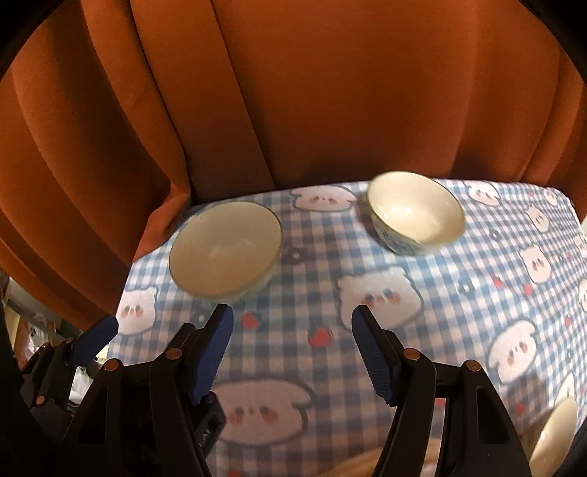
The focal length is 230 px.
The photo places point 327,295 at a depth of ten inches.
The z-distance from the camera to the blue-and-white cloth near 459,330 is eight inches.
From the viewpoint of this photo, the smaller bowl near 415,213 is eleven inches away.
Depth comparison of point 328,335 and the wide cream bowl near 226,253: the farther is the wide cream bowl near 226,253.
